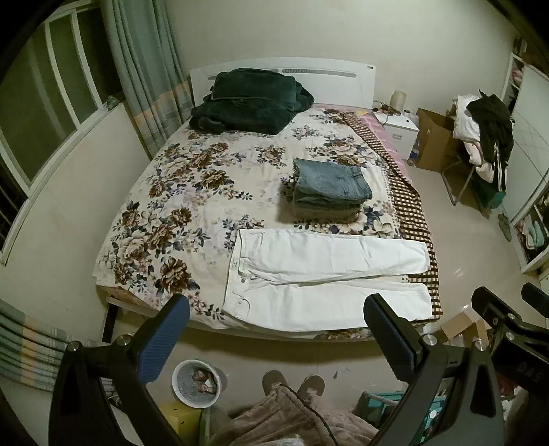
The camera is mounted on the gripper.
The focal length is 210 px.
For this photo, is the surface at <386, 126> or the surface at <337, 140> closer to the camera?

The surface at <337, 140>.

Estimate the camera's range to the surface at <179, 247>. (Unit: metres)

Approx. 0.847 m.

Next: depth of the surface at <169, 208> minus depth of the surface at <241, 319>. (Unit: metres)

Approx. 0.282 m.

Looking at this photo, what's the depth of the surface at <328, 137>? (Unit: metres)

Approx. 1.287 m.

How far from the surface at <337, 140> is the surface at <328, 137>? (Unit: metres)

Approx. 0.067 m.

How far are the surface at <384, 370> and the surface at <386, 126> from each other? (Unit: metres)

Approx. 1.900 m.

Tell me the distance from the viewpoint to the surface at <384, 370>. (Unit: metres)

Approx. 0.870 m.

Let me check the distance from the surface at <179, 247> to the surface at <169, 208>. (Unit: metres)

Approx. 0.263 m.

